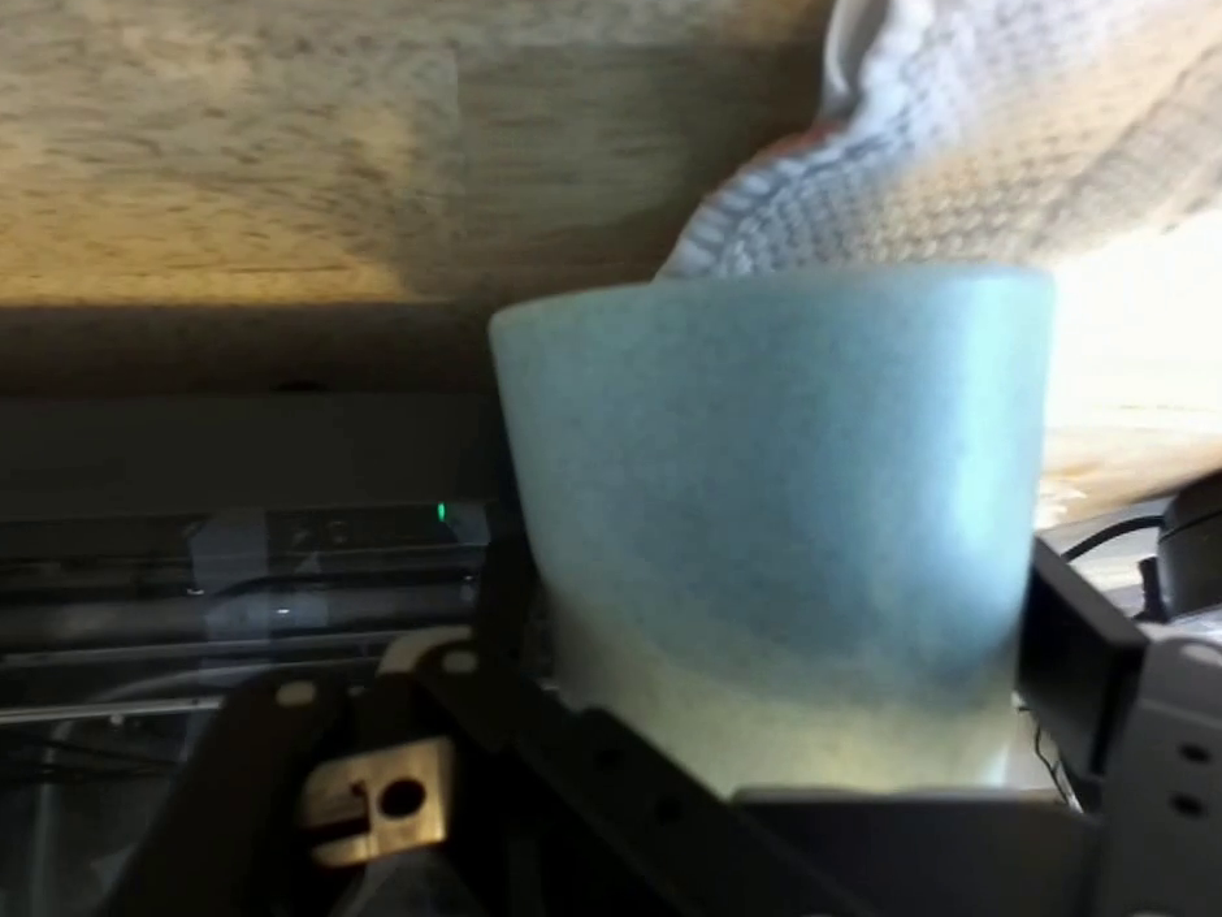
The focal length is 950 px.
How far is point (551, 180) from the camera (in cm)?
17.7
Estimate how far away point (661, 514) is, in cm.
11.8
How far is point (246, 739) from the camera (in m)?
0.102
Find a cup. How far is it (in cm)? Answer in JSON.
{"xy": [779, 462], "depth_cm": 11.1}
